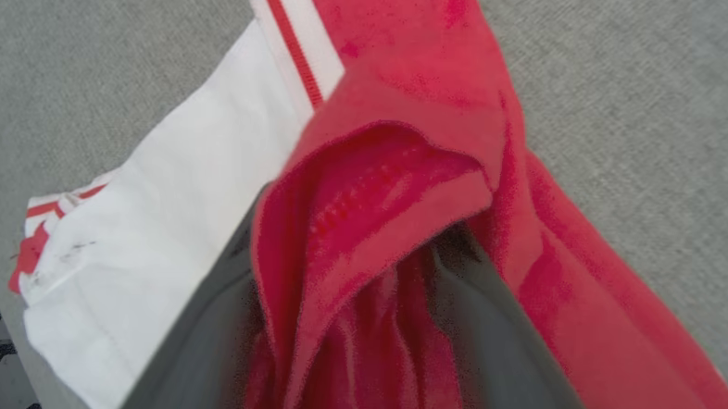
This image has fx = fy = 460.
Give me the range from the camera to point 180,166.
Estimated at 13.7 cm.
How much distance lies between point 696,315 and point 180,166, point to point?
Close to 14.6 cm.
What's the distance from my viewpoint to point 9,77?
Its depth is about 19.1 cm.
Guess how far point 536,75 is from the lens.
Approximately 13.2 cm.
Find out if point 257,40 is farther than 6 cm from the camera
Yes
